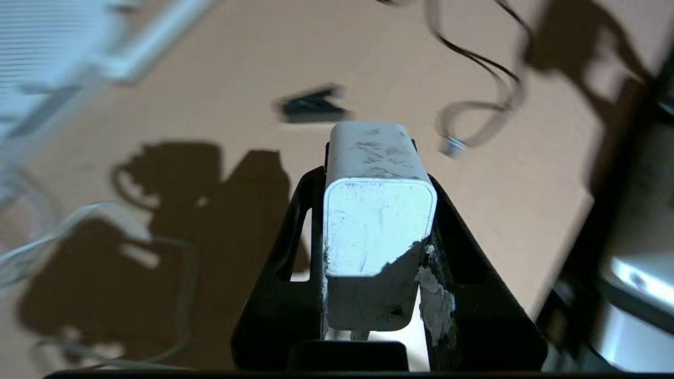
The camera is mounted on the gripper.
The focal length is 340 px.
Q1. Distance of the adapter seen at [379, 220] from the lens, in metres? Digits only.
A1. 0.088

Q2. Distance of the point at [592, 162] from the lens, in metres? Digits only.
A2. 0.359

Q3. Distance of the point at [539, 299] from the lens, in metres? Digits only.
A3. 0.321

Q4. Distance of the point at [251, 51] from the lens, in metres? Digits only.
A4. 0.332

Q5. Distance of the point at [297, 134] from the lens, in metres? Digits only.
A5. 0.323

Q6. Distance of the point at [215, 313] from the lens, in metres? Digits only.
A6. 0.286

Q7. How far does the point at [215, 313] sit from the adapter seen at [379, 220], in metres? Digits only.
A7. 0.246

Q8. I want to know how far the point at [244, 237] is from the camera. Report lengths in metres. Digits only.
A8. 0.299

